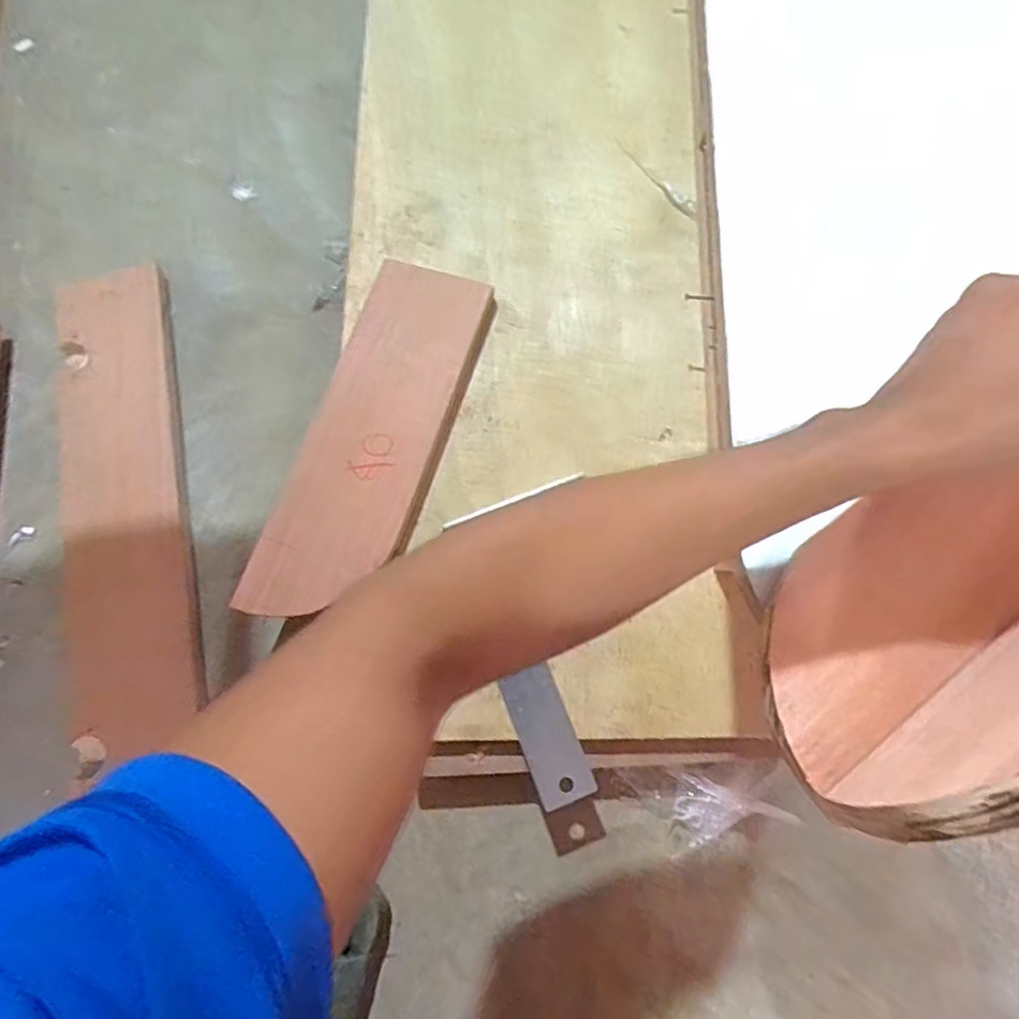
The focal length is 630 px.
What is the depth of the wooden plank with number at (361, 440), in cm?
57.6
